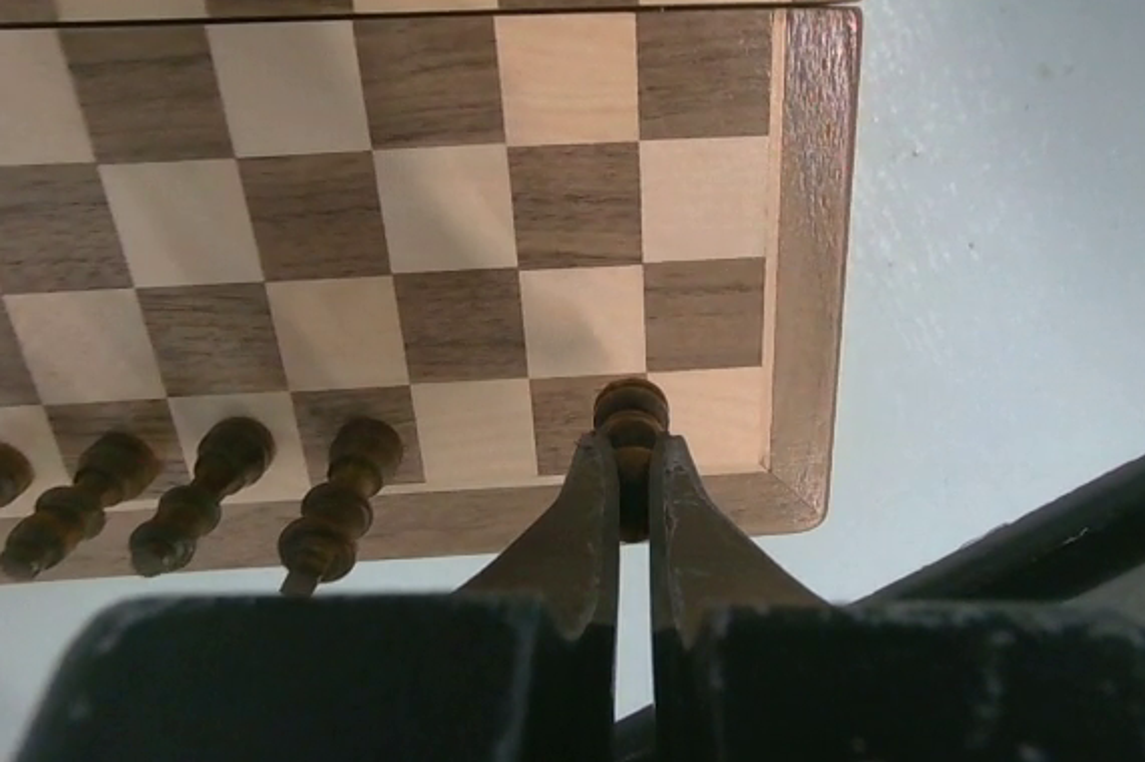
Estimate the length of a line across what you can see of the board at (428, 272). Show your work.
True size: about 14.0 cm
Opposite edges: (421, 18), (437, 555)
Size in pixels = sqrt((437 - 421)^2 + (555 - 18)^2) = 537 px
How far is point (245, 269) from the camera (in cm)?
18.5
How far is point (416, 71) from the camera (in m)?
0.171
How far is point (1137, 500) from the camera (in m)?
0.266
